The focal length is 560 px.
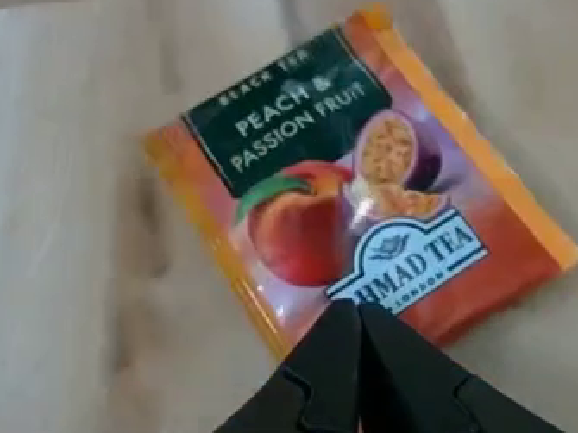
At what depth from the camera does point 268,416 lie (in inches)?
2.44

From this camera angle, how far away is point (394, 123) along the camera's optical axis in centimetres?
12.8

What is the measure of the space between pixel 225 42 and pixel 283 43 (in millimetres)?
16

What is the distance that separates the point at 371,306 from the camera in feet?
0.34

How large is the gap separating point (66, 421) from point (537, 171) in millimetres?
114

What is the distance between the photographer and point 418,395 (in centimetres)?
6.8

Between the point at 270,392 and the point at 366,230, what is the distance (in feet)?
0.19

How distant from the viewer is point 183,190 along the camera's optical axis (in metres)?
0.13

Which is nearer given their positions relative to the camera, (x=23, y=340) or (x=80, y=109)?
(x=23, y=340)

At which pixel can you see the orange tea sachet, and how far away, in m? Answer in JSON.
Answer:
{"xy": [354, 178], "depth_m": 0.123}

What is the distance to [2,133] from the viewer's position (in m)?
0.14

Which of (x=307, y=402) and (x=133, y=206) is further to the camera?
(x=133, y=206)

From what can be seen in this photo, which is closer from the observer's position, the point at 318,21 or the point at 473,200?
the point at 473,200

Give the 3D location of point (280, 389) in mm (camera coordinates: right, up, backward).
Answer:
(-1, -21, -69)

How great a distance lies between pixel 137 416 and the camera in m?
0.11

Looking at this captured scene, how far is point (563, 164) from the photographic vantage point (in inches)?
4.99

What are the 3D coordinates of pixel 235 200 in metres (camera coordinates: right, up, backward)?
(-0.012, 0.003, -0.124)

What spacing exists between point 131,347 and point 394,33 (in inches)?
3.78
